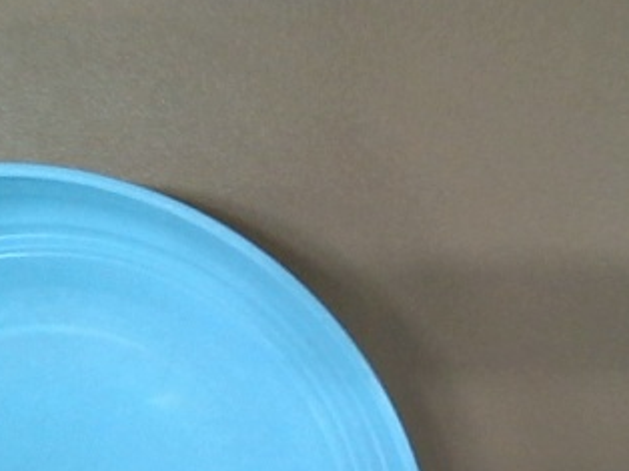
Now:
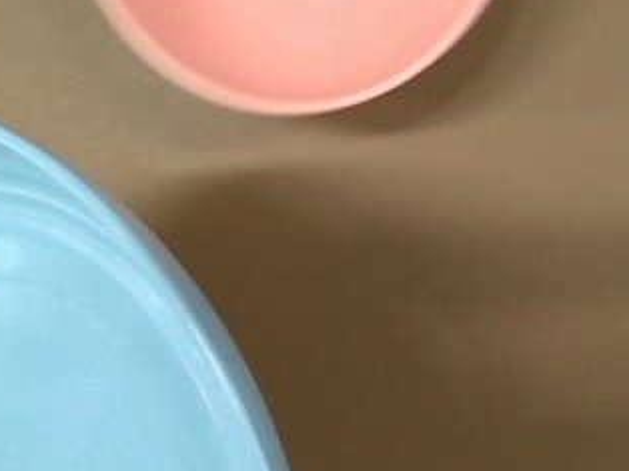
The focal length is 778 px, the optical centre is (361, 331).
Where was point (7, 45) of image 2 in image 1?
out of view
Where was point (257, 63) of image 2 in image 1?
out of view
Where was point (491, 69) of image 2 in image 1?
out of view
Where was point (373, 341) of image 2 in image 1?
out of view
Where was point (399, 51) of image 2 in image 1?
out of view
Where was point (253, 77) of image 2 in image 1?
out of view
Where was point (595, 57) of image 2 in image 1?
out of view
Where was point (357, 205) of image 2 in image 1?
out of view
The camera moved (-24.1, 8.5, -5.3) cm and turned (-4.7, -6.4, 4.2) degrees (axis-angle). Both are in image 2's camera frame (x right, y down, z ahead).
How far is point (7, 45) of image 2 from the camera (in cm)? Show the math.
In image 1: out of view, so can't triangulate
Depth by eye ≈ 29.5 cm
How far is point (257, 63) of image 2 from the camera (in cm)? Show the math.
In image 1: out of view, so can't triangulate
Depth by eye ≈ 26.0 cm
